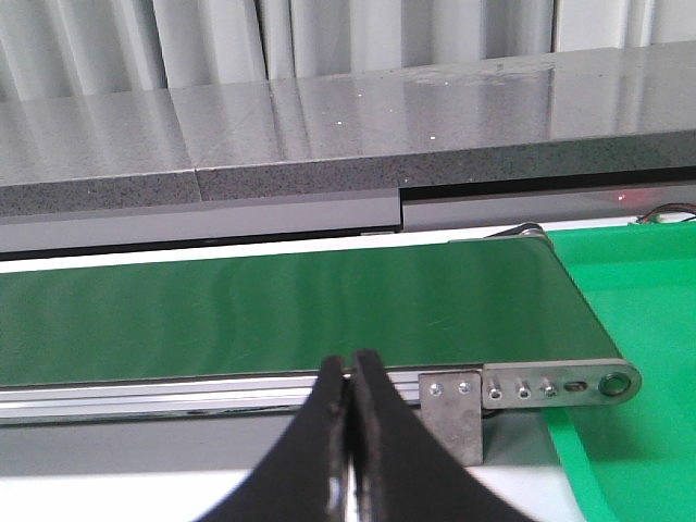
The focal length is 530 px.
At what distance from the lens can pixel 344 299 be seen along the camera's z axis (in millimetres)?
370

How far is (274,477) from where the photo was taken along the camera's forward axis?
0.07 m

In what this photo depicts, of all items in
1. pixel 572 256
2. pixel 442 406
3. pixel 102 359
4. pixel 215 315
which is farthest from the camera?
pixel 572 256

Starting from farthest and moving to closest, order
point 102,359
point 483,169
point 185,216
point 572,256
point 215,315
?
point 185,216
point 483,169
point 572,256
point 215,315
point 102,359

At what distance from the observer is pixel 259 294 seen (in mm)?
388

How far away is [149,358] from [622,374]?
0.888 ft

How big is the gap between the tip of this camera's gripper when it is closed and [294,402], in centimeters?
20.2

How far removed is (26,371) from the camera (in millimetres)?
332

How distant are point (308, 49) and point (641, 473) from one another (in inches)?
40.10

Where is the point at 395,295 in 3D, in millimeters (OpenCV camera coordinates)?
(35, 32, 369)

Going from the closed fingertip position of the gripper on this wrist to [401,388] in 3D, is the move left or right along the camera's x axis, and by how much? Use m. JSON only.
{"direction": "right", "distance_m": 0.029}

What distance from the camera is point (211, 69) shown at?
1175mm

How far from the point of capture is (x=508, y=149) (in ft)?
1.85

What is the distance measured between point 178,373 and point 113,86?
107.7 centimetres

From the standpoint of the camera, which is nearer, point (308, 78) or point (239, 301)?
point (239, 301)

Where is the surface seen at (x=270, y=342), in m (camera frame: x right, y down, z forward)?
(-0.046, 0.059, 0.334)

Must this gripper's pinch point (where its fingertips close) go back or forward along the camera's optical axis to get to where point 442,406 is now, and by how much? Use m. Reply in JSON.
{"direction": "forward", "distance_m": 0.186}

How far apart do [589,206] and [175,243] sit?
0.48m

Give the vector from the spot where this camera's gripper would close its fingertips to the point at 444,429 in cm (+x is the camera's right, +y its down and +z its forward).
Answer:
(5.4, 7.2, 19.4)

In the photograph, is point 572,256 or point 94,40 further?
point 94,40

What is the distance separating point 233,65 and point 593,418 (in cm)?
102.8

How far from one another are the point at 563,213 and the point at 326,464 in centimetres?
60.0

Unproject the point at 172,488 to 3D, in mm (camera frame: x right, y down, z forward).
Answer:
(-105, 147, 330)

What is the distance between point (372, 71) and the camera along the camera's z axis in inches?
45.03

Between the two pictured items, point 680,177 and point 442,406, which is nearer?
point 442,406

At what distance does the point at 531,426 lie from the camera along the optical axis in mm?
345

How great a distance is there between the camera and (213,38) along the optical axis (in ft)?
3.71
